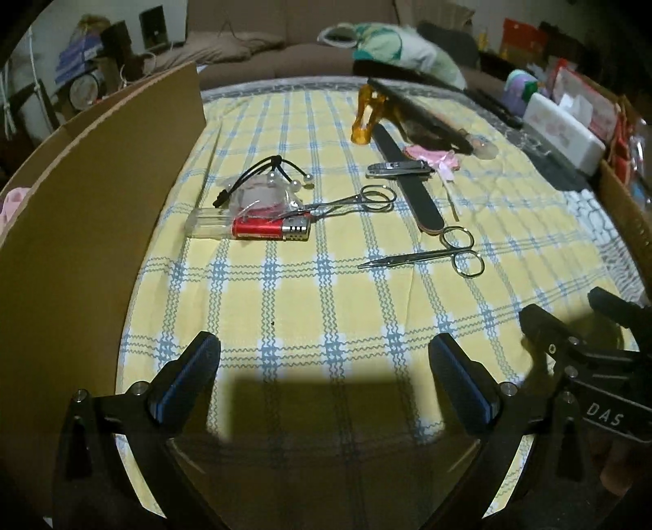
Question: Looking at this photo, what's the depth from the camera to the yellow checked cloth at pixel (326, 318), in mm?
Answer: 118 millimeters

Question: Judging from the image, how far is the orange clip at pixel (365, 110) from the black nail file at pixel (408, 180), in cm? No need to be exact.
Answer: 14 centimeters

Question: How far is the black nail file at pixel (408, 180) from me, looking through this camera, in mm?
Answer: 180 millimeters

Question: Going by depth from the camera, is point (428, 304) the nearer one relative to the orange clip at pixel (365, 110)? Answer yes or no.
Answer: yes

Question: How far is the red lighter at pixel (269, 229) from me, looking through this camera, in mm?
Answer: 141 millimeters

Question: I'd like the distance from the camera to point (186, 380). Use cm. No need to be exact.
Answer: 7 centimeters

